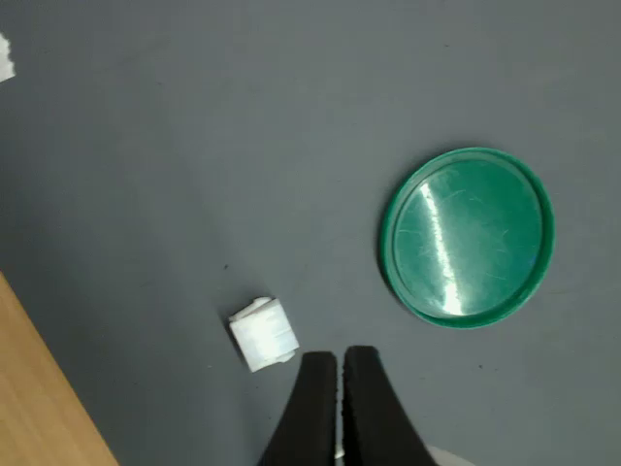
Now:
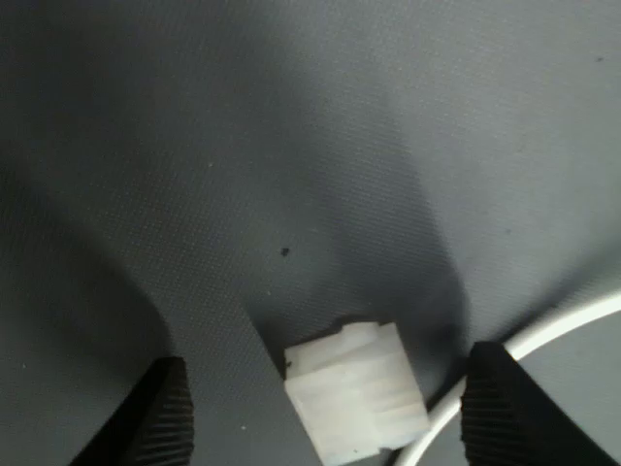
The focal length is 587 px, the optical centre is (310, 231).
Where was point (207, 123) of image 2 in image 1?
[198, 217]
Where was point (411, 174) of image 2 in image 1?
[282, 235]
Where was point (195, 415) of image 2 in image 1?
[187, 365]
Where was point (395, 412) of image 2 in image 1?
[284, 343]
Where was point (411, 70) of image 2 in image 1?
[277, 194]
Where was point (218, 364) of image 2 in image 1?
[199, 334]
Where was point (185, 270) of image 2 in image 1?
[186, 284]
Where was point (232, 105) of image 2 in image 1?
[208, 209]
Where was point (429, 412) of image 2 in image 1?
[301, 354]
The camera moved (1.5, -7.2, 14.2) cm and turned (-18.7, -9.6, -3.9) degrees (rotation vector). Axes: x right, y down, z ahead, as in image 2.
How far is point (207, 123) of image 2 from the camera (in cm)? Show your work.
In image 1: (198, 217)
Lens distortion: small
Corrected for the turn = (198, 217) rotated by (18.7, 9.6, 3.9) degrees = (303, 14)
Shift in y = 14 − 123 = -109 px
Pixels from centre = 14 − 231 = -217 px
Depth = (focal length × move down − pixels from centre × move ahead) ÷ shift = (587 × (-7.2) − (-217) × 14.2) ÷ (-109) = (-4226.4 − (-3081.4)) ÷ (-109) = -1145 ÷ (-109) = 10.5 cm
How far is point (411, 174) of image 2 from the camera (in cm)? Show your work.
In image 1: (282, 235)
Lens distortion: small
Corrected for the turn = (282, 235) rotated by (18.7, 9.6, 3.9) degrees = (389, 37)
Shift in y = 37 − 174 = -137 px
Pixels from centre = 37 − 231 = -194 px
Depth = (focal length × move down − pixels from centre × move ahead) ÷ shift = (587 × (-7.2) − (-194) × 14.2) ÷ (-137) = (-4226.4 − (-2754.8)) ÷ (-137) = -1471.6 ÷ (-137) = 10.7 cm
